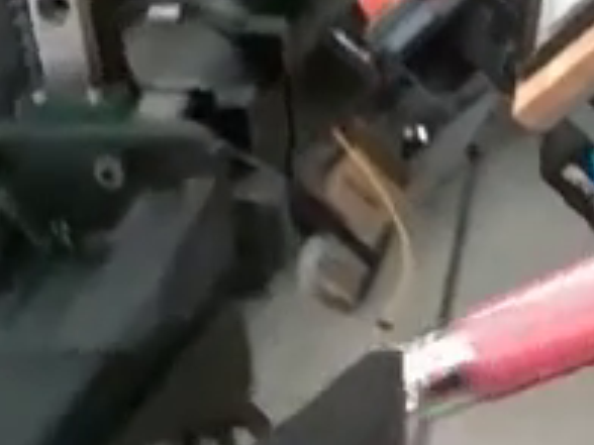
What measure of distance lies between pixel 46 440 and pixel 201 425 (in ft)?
0.156

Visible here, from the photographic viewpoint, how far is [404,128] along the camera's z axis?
18.177 feet

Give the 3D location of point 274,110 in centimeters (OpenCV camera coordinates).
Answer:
(-0.5, -2.6, 23.4)

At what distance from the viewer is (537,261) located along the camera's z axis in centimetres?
359.8

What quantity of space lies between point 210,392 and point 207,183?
0.147 ft

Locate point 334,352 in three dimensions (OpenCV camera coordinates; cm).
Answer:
(19.6, 62.6, 474.3)

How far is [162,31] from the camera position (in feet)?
0.669

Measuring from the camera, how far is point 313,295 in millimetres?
5265

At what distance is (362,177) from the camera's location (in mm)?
5518

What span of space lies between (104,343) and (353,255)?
5186mm

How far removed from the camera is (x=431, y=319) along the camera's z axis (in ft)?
13.229

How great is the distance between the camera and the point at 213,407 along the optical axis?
204 millimetres

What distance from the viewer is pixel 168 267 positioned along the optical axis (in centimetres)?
17.3

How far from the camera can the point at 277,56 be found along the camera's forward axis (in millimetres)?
235

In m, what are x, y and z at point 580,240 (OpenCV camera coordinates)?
(1.021, 0.066, 3.432)
